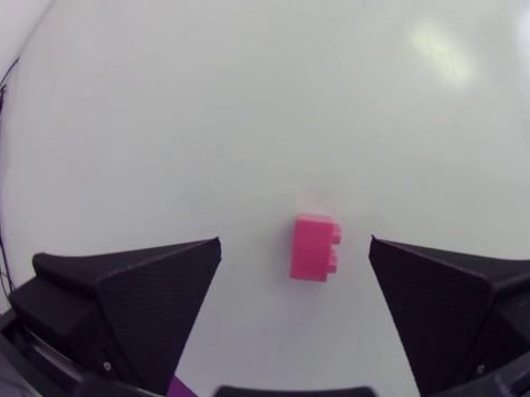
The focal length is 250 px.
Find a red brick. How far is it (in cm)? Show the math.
Location: (314, 247)
Opposite edges: (292, 245), (335, 249)
Span in the image = √((335 − 292)² + (249 − 245)²) = 43 px
True span ≈ 2.2 cm
Depth = focal length × true span / span in the image = 250 × 2.2 / 43 = 12.8 cm
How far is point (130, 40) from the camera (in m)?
0.180
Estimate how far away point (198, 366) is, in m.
0.158
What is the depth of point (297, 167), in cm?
15.6
